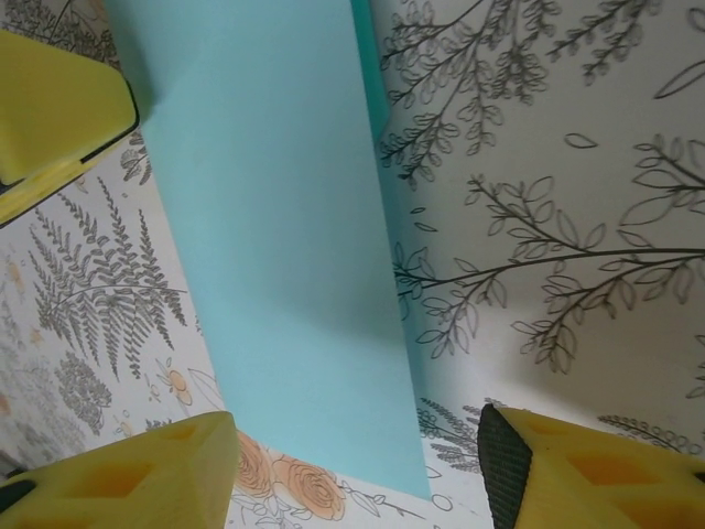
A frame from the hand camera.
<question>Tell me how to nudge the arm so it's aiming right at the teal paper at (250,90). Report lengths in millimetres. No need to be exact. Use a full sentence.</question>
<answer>For a straight-on approach to the teal paper at (250,90), shift the end effector 29 millimetres left and 65 millimetres up.</answer>
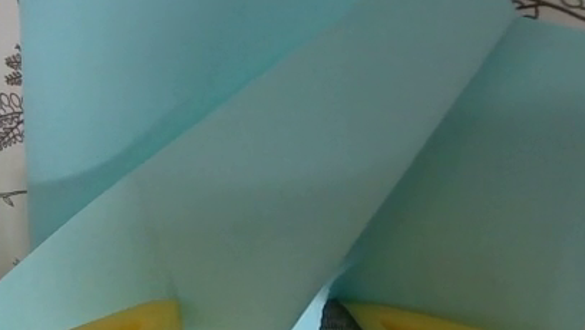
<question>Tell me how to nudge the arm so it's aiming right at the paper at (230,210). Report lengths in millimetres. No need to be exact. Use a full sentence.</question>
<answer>For a straight-on approach to the paper at (230,210), shift the end effector 5 millimetres left and 20 millimetres up.</answer>
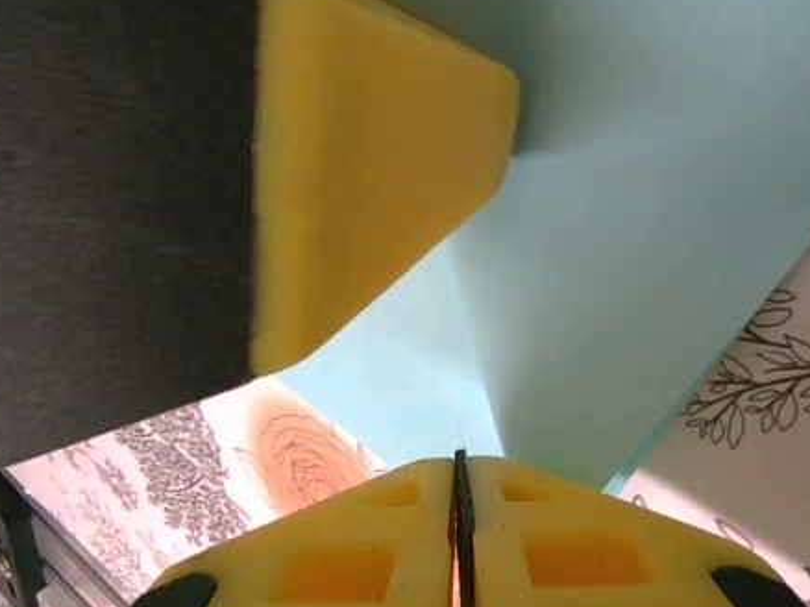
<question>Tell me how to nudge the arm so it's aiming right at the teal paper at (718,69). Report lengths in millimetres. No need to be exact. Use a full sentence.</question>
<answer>For a straight-on approach to the teal paper at (718,69), shift the end effector 27 millimetres right and 53 millimetres up.</answer>
